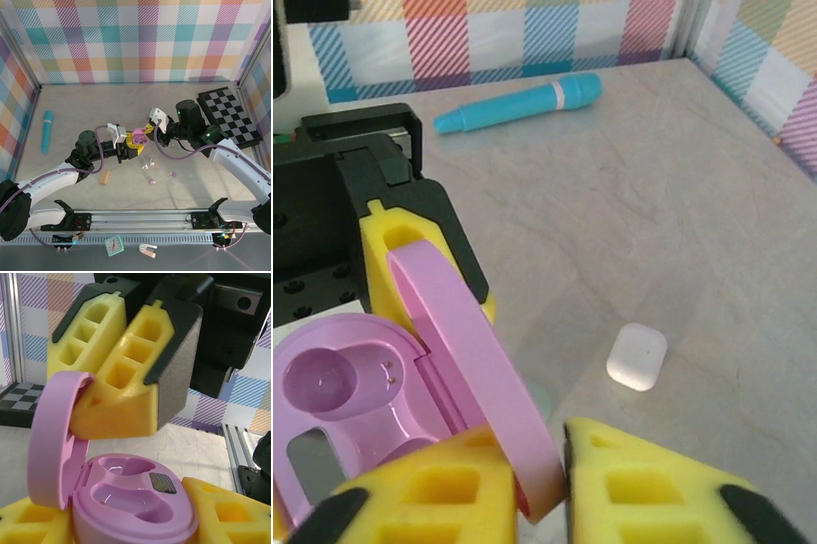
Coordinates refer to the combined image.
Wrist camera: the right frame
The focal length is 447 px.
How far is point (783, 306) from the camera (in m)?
0.45
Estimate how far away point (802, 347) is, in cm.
42.3
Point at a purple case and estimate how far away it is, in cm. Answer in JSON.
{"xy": [339, 397], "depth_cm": 10.2}
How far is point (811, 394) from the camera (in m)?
0.40
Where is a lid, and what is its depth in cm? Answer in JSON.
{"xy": [468, 352], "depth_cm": 7.2}
